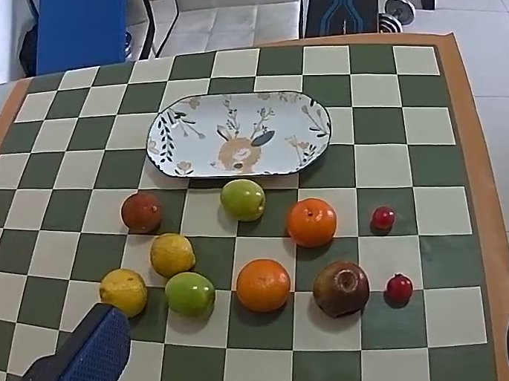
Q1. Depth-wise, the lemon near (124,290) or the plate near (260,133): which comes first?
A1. the lemon

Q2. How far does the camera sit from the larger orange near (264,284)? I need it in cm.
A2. I'd say 52.3 cm.

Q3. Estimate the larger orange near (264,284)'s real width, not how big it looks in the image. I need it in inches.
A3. Maybe 2.6 in.

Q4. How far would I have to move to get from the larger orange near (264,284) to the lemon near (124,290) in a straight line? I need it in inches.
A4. The distance is about 6.8 in.

